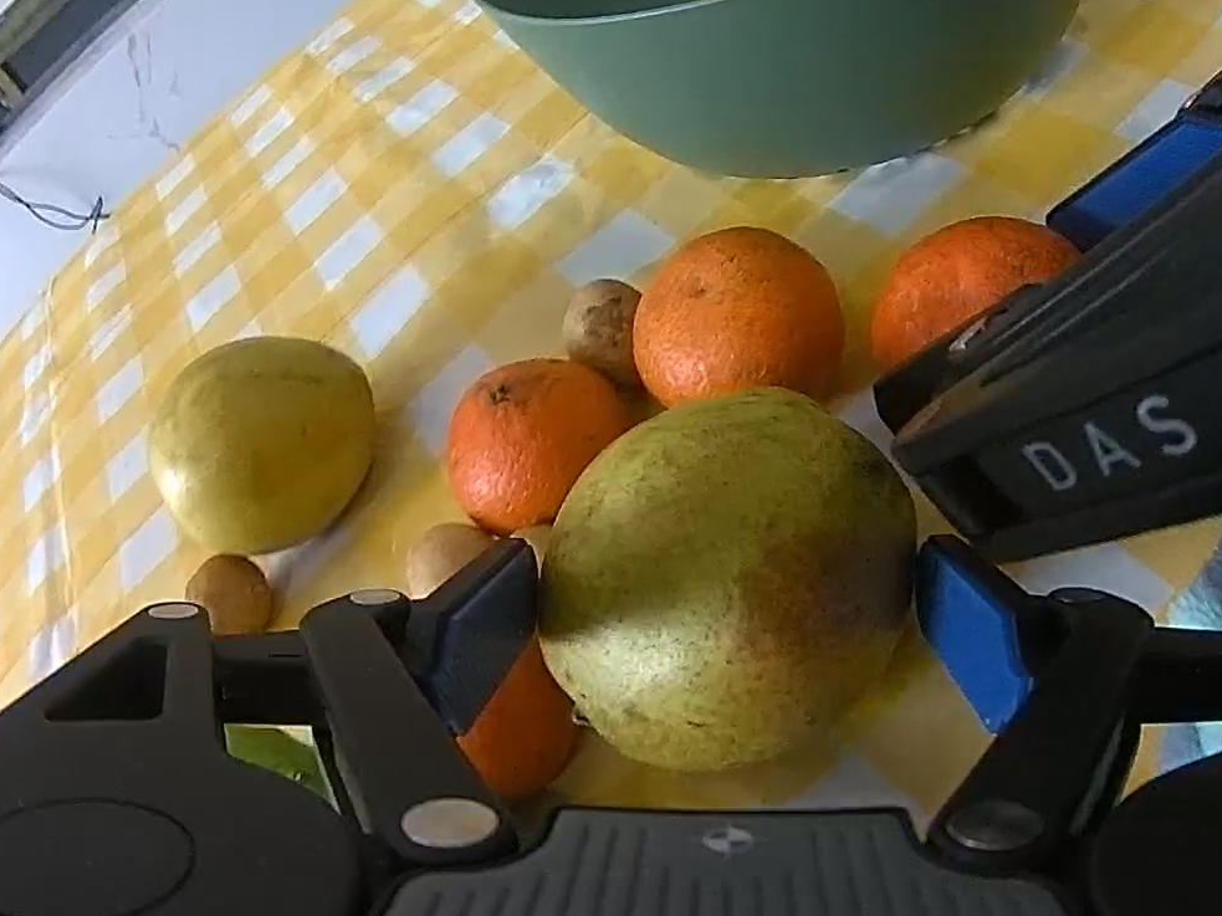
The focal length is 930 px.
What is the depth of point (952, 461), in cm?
12.2
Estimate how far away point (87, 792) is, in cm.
5.4
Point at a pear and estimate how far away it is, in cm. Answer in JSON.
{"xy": [729, 581], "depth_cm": 12.6}
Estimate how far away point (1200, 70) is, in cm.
23.3
